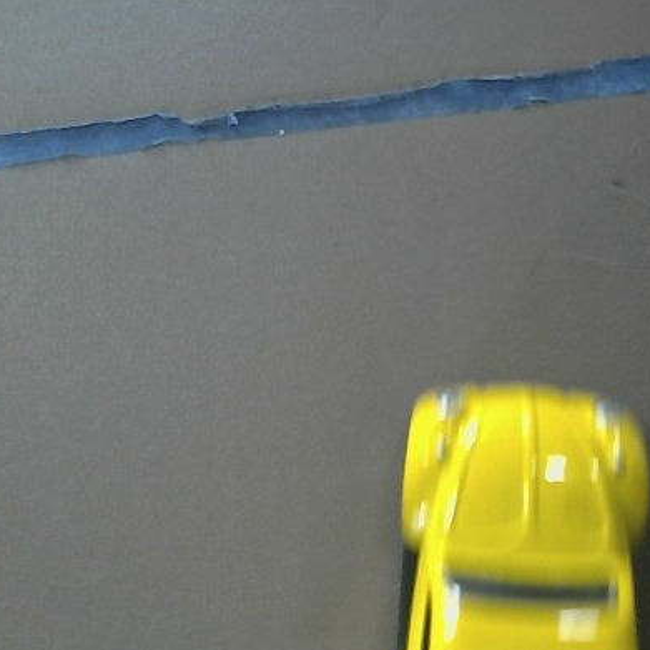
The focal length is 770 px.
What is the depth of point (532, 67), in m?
0.194
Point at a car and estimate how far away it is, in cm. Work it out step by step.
Pixel: (524, 491)
Edges: (402, 527), (641, 533)
Size in the image = √((641 - 402)² + (533 - 527)²) = 239 px
Actual size ≈ 4.6 cm
Distance from the camera = focal length × actual size / size in the image = 770 × 4.6 / 239 = 14.8 cm
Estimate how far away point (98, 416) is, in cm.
17.4
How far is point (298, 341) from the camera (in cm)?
17.8
